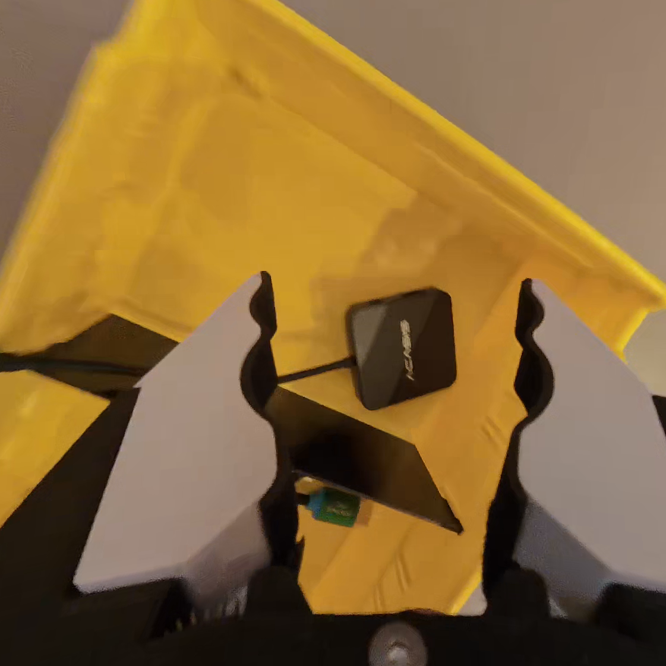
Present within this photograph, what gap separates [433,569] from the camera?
0.776 ft

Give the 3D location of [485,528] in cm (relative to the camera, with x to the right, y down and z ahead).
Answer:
(7.4, 9.3, 22.1)

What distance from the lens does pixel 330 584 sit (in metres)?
0.312

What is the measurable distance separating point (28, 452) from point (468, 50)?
0.984 feet

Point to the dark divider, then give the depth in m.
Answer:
(360, 458), 0.243 m

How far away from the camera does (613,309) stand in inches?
7.77

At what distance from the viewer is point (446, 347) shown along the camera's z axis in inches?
10.57

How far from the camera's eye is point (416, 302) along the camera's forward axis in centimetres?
25.7

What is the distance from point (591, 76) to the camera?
9.57 inches

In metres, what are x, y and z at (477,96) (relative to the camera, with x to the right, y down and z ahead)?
(0.078, -0.126, 0.244)

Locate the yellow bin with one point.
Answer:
(381, 126)

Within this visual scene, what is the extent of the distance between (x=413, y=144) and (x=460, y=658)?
0.167 metres

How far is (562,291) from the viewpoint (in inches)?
9.05

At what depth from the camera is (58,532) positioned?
0.071m

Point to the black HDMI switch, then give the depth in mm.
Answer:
(403, 347), 261 mm

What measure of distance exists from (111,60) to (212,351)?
0.310 ft
